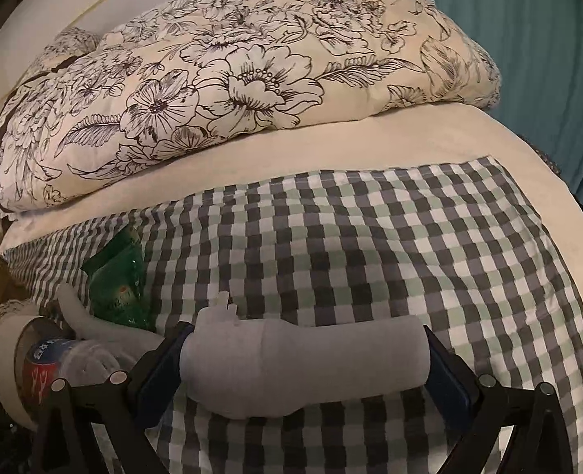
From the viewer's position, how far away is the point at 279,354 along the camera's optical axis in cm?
8.6

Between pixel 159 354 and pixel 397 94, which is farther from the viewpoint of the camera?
pixel 397 94

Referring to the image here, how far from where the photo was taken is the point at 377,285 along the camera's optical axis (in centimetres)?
12.0

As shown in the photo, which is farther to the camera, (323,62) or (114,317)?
(323,62)

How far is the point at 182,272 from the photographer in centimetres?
15.5

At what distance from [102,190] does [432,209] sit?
0.38m

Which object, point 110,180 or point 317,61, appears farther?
point 110,180

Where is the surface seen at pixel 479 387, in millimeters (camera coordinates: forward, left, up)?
(54, -62, -49)

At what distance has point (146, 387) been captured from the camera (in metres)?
0.06

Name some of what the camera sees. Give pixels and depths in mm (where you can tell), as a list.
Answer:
- bottle (63, 362)
- packet (116, 285): 130 mm
- white tube (304, 366): 84 mm

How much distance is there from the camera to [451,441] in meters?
0.07

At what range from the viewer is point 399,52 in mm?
230

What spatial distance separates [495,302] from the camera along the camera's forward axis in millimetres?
101

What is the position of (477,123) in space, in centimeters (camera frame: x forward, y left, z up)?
(24.8, -25.0, 16.1)

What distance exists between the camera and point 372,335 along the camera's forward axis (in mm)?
88

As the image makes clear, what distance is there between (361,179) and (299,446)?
16.7 centimetres

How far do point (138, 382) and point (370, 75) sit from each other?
32.2 centimetres

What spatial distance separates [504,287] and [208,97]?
30.1 centimetres
